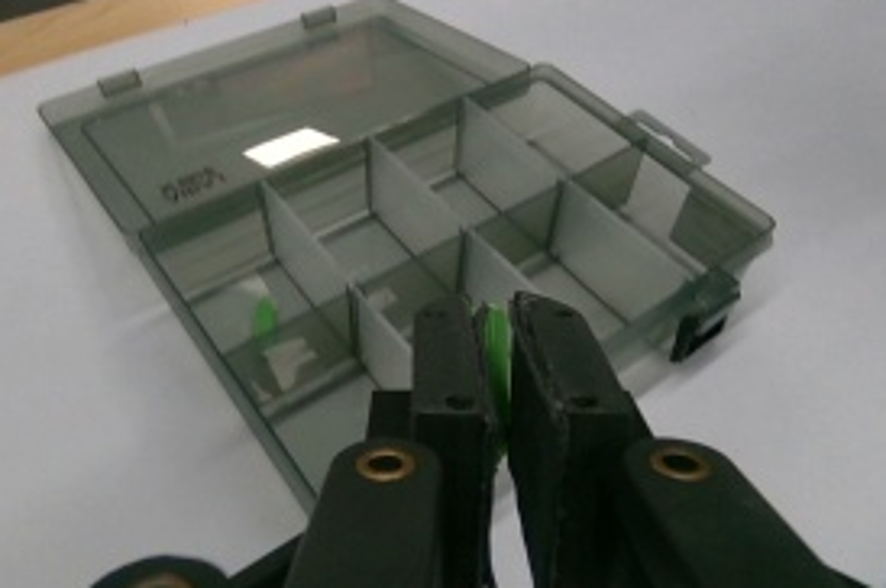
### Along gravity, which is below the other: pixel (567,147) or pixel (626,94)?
pixel (626,94)

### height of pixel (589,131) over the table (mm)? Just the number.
32

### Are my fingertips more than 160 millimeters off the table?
no

